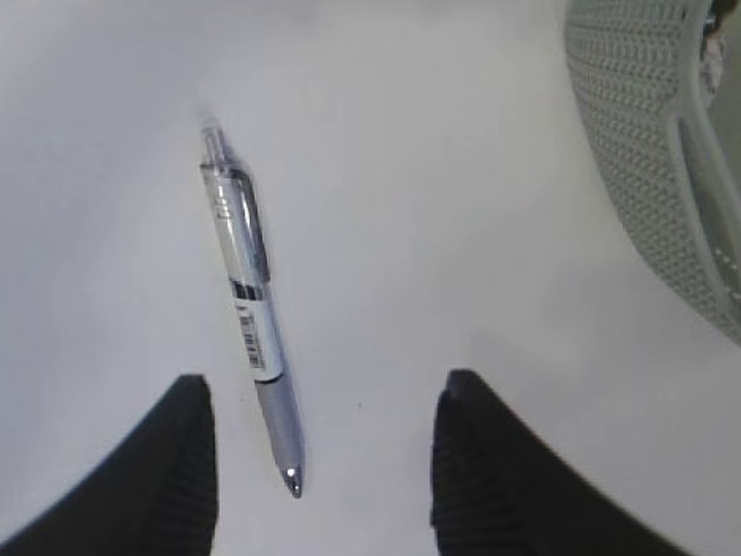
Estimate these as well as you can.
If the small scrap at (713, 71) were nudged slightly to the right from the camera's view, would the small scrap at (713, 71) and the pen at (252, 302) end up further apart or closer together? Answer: Further apart
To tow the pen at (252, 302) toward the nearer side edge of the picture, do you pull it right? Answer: No
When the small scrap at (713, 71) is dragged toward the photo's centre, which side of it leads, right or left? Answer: Left
